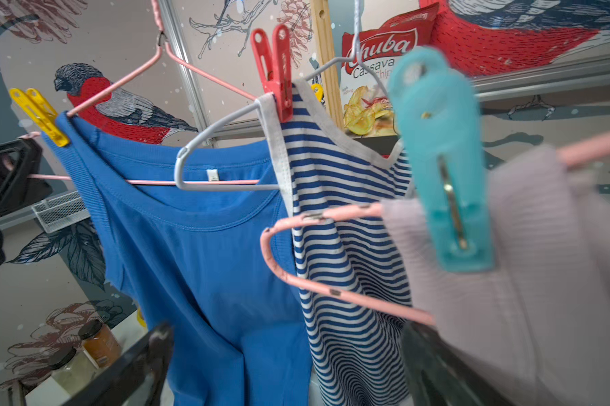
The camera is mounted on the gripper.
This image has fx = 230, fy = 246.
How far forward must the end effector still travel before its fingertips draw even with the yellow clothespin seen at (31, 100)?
0.171 m along the approach axis.
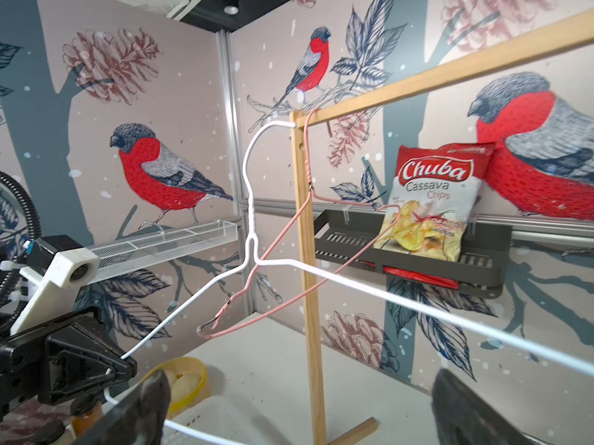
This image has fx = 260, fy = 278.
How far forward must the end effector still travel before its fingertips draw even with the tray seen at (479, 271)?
0.286 m along the approach axis.
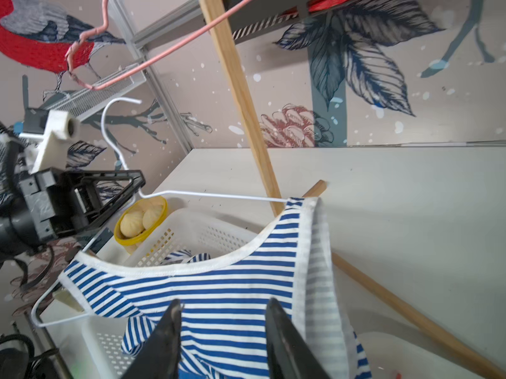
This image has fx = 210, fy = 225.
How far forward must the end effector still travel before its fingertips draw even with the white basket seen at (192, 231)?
0.300 m along the approach axis.
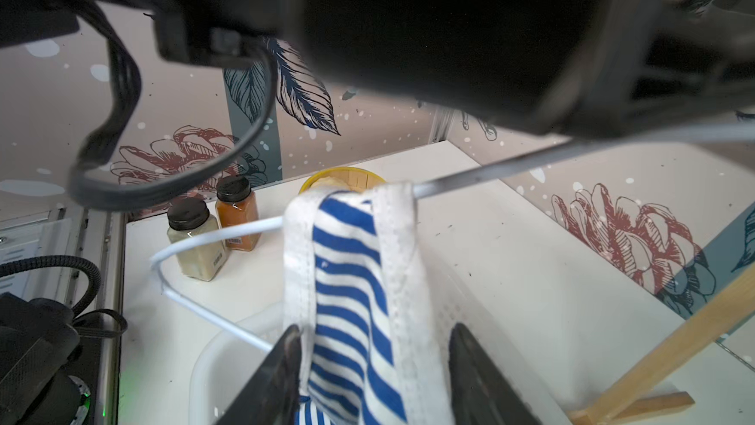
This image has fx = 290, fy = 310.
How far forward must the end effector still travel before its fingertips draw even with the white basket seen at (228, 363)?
0.085 m along the approach axis.
